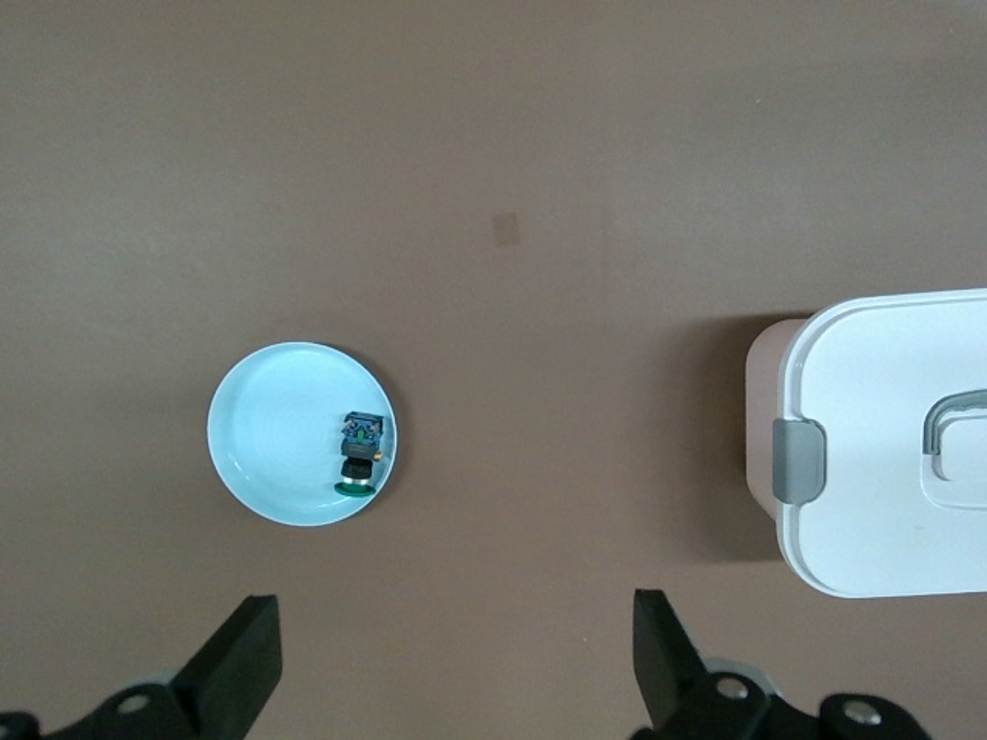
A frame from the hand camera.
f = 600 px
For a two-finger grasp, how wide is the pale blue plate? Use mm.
Roughly 186 mm.
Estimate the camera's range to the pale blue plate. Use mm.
I'd estimate 602 mm.
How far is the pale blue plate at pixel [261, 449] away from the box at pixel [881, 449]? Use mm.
Just about 549 mm.
